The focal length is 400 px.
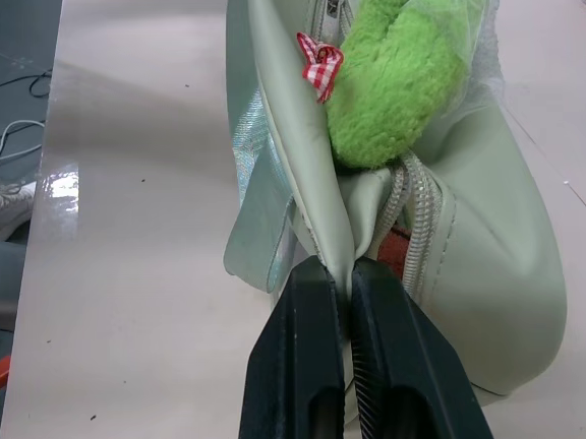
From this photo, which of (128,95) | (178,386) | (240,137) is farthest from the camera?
(128,95)

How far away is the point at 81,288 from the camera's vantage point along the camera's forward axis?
0.770 ft

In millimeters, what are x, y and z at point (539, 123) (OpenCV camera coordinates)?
(215, -84, 346)

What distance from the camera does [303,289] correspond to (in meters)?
0.077

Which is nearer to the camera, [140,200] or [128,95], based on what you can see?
[140,200]

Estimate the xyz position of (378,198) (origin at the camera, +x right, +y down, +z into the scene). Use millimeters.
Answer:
(20, -5, 95)

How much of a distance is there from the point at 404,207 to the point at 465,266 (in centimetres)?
2.2

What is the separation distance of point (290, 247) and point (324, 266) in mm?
37

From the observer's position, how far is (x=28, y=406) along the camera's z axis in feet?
0.649

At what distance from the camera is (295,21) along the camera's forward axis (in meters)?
0.113

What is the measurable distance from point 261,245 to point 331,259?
0.053m

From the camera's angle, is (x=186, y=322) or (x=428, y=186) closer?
(x=428, y=186)

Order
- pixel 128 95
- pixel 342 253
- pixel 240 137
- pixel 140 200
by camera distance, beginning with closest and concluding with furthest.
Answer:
pixel 342 253 → pixel 240 137 → pixel 140 200 → pixel 128 95

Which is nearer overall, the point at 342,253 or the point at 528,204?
the point at 342,253

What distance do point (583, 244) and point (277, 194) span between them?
25.6 cm

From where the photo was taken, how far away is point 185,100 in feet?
1.107

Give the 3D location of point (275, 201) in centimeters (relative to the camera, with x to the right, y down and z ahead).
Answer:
(-0.5, -0.5, 12.4)

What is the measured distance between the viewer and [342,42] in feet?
0.375

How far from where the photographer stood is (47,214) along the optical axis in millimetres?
263

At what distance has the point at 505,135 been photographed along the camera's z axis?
13.0 centimetres

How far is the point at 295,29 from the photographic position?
0.363 ft

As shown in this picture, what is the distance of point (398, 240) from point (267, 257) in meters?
0.050
